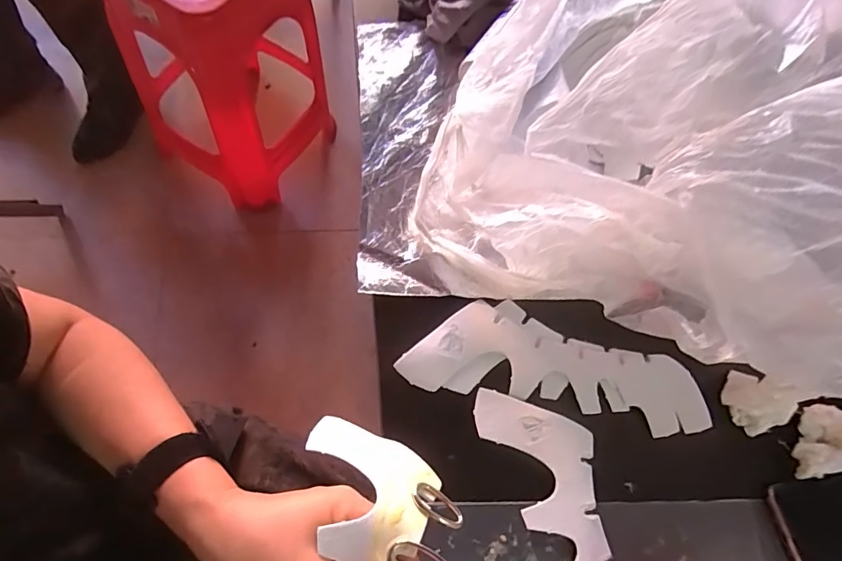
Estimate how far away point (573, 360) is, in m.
0.35
